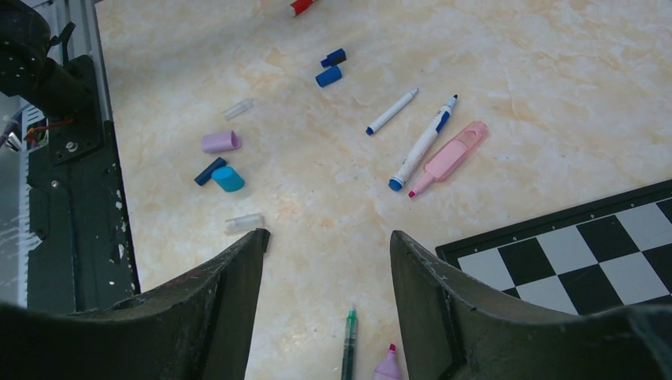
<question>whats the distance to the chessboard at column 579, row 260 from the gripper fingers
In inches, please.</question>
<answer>Roughly 9.9 in.</answer>
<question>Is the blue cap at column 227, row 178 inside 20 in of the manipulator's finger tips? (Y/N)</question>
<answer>Y</answer>
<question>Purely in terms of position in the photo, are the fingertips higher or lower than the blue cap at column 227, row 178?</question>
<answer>Lower.</answer>
